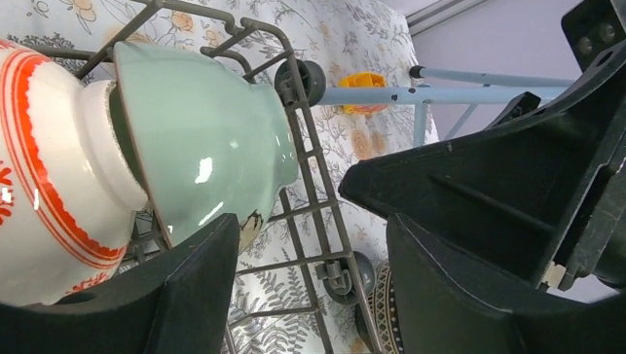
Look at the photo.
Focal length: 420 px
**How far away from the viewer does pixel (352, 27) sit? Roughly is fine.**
approx. 523 millimetres

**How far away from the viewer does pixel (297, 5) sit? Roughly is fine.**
approx. 435 millimetres

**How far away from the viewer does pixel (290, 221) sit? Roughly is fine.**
approx. 254 millimetres

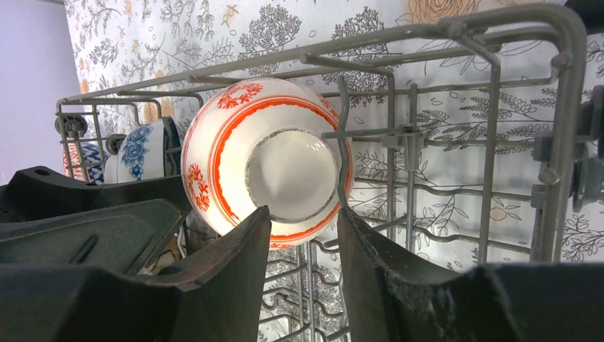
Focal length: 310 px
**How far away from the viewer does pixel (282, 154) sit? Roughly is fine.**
approx. 164 millimetres

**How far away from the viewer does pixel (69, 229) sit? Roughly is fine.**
approx. 134 millimetres

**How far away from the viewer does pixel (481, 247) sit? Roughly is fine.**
approx. 183 millimetres

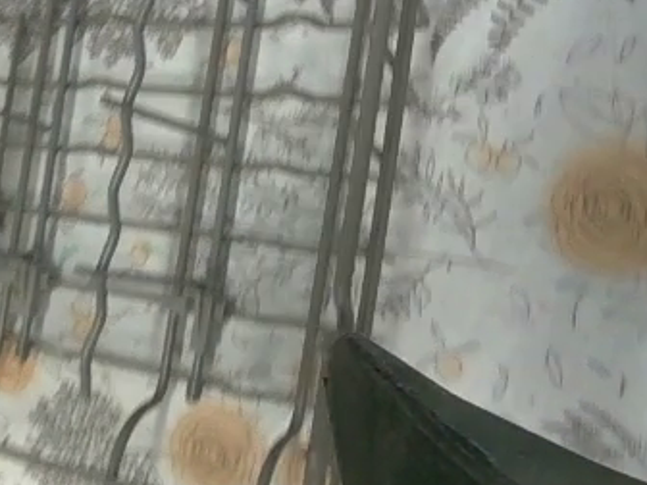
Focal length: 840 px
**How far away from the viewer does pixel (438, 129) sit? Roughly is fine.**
approx. 323 millimetres

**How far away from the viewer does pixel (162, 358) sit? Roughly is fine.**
approx. 342 millimetres

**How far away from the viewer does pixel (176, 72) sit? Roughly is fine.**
approx. 349 millimetres

